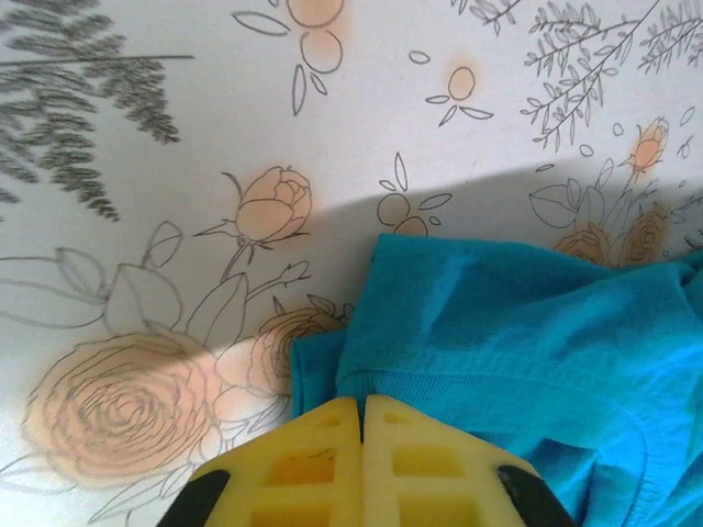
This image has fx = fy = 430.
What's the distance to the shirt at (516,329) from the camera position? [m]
Approx. 0.114 m
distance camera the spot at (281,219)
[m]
Approx. 0.100 m
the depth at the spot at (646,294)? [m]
Approx. 0.132 m
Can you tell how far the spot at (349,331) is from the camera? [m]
Approx. 0.107 m
